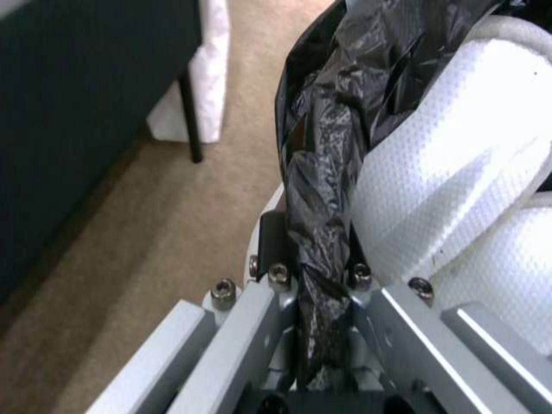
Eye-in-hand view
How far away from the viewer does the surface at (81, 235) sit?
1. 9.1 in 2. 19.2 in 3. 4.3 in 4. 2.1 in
2. 19.2 in

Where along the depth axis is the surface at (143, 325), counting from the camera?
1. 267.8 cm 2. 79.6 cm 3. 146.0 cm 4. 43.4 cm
4. 43.4 cm

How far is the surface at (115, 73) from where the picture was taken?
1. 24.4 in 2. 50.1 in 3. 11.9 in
3. 11.9 in

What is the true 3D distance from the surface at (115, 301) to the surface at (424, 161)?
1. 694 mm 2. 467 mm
2. 467 mm

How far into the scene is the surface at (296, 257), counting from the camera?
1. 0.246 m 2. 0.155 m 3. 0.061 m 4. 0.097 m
4. 0.097 m

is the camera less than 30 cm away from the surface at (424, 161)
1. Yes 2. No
1. Yes

